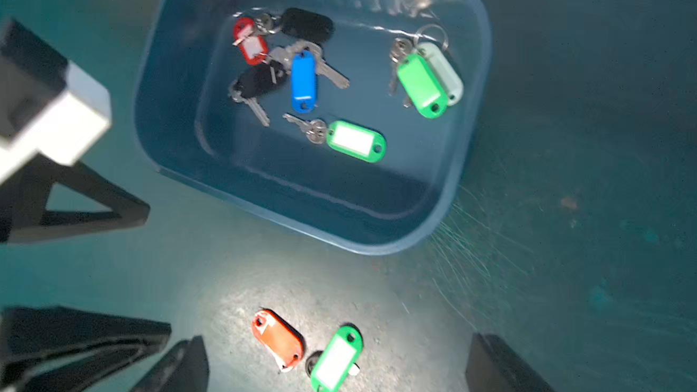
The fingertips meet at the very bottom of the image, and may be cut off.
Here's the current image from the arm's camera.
In the pointing direction, the distance still to close between the jaws and the orange-red tag located at (277, 338) is 14 cm.
I need to move sideways to line up with the orange-red tag located at (277, 338), and the move is 5 cm left.
Aiming the tool tip at the small silver metal keys without moving forward requires 0 cm left and 2 cm up.
For alignment with the lone green tag located at (355, 142), the direction of travel is right.
The distance between the camera and the small silver metal keys comes out to 29 cm.
